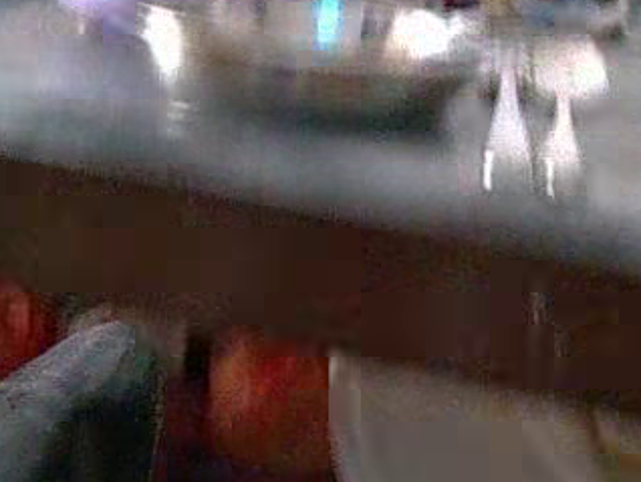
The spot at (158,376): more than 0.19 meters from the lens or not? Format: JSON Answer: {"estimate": false}
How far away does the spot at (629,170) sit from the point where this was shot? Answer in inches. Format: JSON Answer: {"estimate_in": 11.6}
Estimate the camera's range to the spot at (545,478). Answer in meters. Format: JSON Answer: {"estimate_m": 0.786}
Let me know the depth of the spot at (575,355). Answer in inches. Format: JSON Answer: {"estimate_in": 10.4}
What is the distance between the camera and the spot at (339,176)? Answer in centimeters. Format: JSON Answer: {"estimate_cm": 26.9}
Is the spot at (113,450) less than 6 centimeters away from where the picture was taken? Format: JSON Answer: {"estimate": false}
